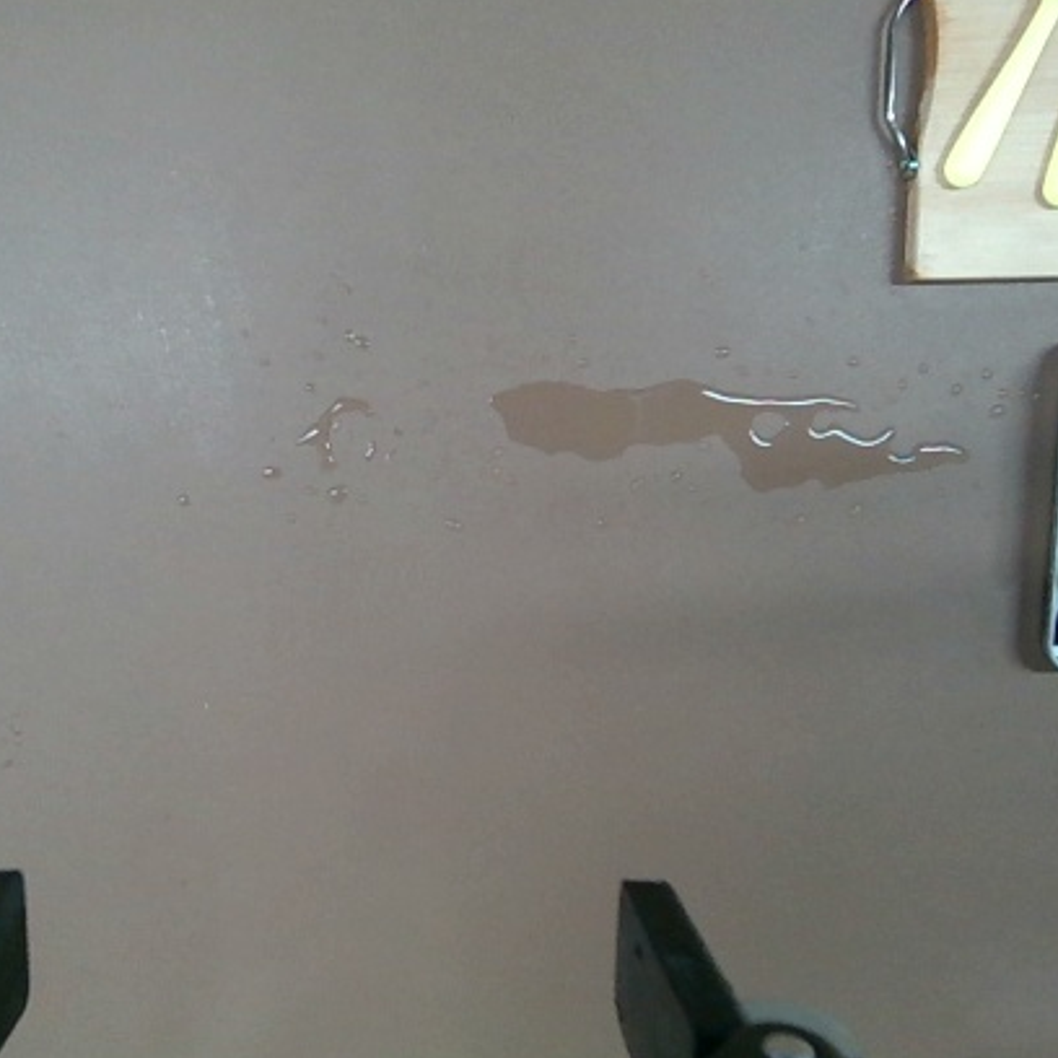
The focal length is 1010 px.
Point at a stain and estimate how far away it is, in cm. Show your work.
Pixel: (784, 442)
Edges: (495, 408), (958, 464)
Apparent size = sqrt((958 - 495)^2 + (464 - 408)^2) = 466 px
Real size: about 28.6 cm
Depth = focal length * real size / apparent size = 1010 * 28.6 / 466 = 62.0 cm
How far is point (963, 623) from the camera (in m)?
0.629
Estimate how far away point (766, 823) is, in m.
0.655
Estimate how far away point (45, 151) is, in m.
0.592
